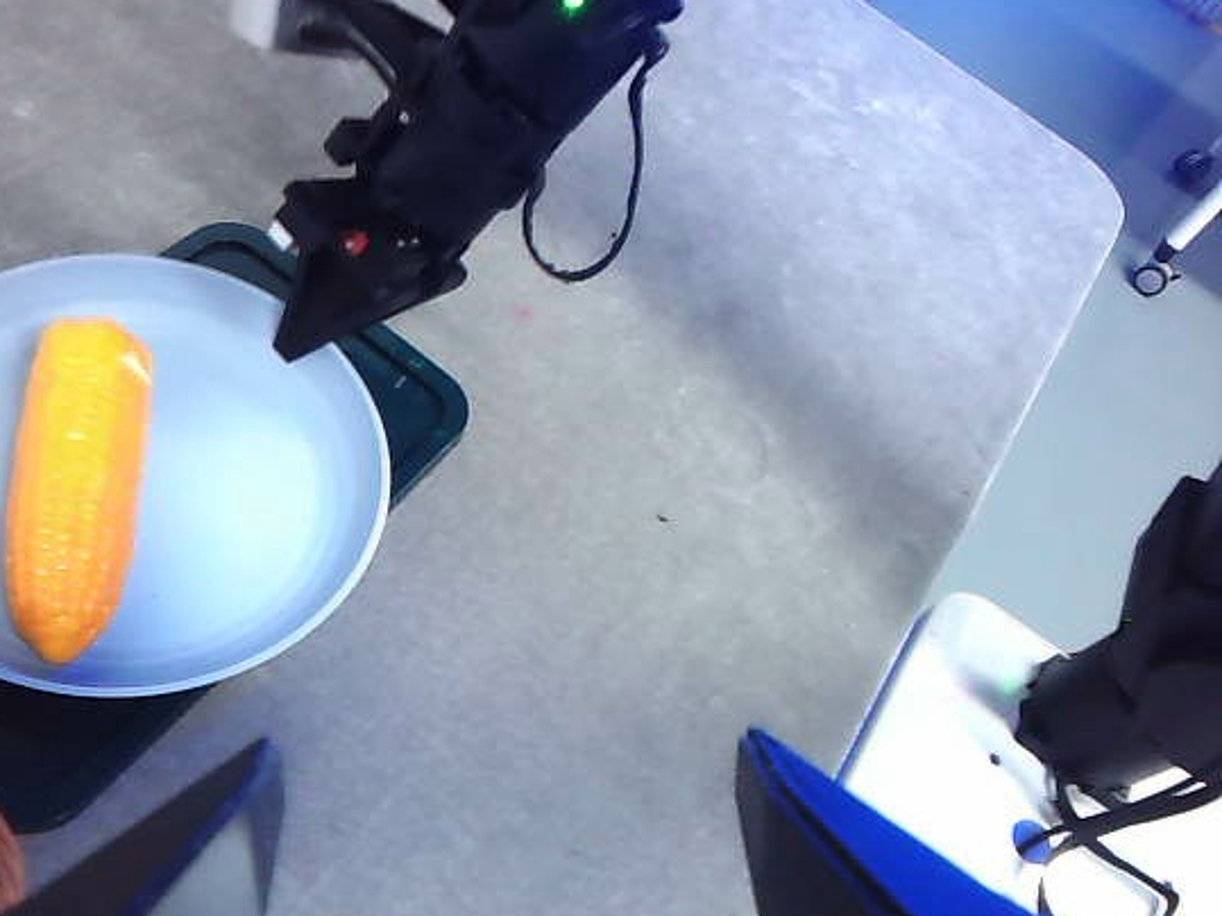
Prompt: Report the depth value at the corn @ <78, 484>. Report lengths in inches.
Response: About 15.1 inches.

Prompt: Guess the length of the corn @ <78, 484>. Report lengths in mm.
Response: It comes to about 141 millimetres.

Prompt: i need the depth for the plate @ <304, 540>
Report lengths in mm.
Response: Maybe 440 millimetres.

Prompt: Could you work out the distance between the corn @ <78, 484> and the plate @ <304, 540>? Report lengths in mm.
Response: Best guess: 94 millimetres.

